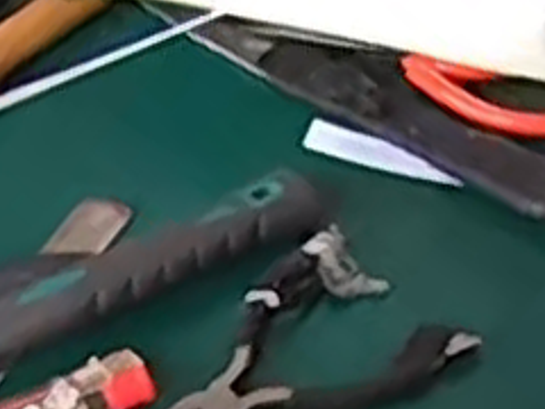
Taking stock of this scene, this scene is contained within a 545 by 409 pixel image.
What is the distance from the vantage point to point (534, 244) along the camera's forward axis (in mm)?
580

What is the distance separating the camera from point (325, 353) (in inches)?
21.57

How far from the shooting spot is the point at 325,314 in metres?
0.553

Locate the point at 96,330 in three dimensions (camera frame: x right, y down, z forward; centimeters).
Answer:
(-6.5, 4.6, 53.2)

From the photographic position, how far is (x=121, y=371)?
1.681ft

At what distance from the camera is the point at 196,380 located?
534 mm

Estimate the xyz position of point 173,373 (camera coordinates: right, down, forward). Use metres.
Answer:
(-0.037, 0.062, 0.535)

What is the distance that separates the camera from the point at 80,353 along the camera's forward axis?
1.733ft

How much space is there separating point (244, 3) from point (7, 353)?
0.153 m

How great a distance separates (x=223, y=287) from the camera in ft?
1.795

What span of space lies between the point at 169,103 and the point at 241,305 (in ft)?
0.397

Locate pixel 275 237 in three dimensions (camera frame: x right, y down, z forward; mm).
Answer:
(1, 13, 553)

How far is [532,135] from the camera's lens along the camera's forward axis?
597 mm

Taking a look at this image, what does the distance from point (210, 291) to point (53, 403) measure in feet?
0.251

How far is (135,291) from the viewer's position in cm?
53.5
